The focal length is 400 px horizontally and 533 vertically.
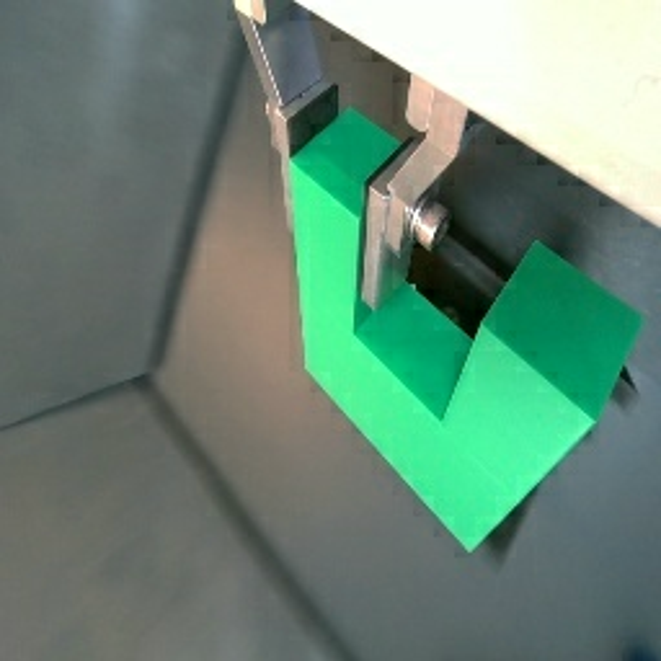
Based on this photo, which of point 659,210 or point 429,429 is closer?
point 659,210

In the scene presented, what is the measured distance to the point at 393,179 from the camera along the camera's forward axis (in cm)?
11.4

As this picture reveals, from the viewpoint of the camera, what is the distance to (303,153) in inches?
5.38

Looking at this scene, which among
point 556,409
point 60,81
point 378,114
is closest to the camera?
point 556,409

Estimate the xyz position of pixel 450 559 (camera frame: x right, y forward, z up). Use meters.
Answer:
(0.078, 0.244, -0.105)

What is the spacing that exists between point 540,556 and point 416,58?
21.6cm

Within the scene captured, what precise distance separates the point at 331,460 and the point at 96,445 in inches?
8.59

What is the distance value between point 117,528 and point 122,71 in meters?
0.261

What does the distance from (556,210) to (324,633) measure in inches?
10.36

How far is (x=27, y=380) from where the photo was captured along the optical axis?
0.346 metres

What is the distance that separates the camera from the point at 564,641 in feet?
0.709

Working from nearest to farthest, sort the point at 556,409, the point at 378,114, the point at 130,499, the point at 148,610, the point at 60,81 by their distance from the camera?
the point at 556,409 → the point at 378,114 → the point at 60,81 → the point at 148,610 → the point at 130,499

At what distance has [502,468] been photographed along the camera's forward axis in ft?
0.425

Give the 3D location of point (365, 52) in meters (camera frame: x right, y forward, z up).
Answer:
(0.025, 0.234, 0.122)

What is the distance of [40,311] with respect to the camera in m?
0.323

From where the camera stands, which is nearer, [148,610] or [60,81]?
[60,81]

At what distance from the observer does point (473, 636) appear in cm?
24.2

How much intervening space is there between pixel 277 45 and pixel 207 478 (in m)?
0.283

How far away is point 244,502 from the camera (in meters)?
0.330

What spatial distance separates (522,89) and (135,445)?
1.189ft

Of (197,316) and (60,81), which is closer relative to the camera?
(60,81)

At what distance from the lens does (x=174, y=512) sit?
330 millimetres

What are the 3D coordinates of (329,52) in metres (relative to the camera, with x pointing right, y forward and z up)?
(0.004, 0.245, 0.127)
